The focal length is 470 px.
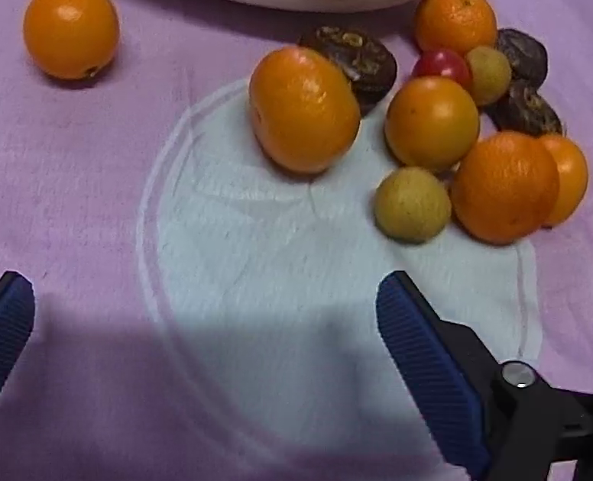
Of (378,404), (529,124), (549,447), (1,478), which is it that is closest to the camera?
(549,447)

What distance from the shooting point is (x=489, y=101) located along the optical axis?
0.20m

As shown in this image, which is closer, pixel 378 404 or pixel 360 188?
pixel 378 404

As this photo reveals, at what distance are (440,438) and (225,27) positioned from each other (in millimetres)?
180

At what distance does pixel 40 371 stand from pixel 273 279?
0.08 m

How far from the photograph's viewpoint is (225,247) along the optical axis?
150 mm

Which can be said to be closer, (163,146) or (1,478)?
(1,478)

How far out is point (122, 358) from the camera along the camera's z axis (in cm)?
12.6

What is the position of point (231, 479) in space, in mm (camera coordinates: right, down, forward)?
(-15, 69, 121)

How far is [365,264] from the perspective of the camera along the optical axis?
0.16 meters

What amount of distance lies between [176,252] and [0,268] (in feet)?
0.18

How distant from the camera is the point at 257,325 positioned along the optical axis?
142 mm

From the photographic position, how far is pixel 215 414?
5.01 inches

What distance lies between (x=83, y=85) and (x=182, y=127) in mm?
43

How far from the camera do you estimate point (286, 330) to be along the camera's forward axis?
14.4cm

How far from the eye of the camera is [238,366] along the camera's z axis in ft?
0.44

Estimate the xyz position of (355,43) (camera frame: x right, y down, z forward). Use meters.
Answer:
(0.027, -0.080, 0.181)

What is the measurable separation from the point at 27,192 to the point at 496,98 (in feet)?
0.67

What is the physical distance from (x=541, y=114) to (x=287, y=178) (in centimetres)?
13.4

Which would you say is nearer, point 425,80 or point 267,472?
point 267,472

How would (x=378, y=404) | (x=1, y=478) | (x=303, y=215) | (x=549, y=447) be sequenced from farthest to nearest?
(x=303, y=215) → (x=378, y=404) → (x=1, y=478) → (x=549, y=447)

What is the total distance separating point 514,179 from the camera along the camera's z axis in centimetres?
15.4

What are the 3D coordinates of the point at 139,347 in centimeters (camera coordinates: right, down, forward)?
(-4.4, 3.2, 12.9)
